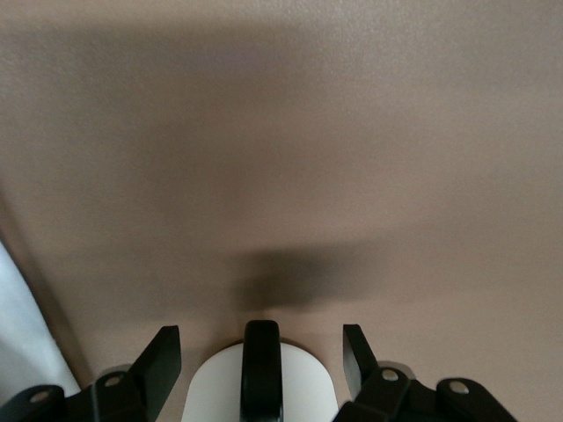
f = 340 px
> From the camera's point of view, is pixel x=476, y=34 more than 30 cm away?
no
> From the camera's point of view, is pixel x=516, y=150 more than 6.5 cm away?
yes
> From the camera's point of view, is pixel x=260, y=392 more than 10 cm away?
yes
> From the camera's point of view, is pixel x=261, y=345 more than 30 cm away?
no
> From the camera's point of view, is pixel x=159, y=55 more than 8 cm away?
yes
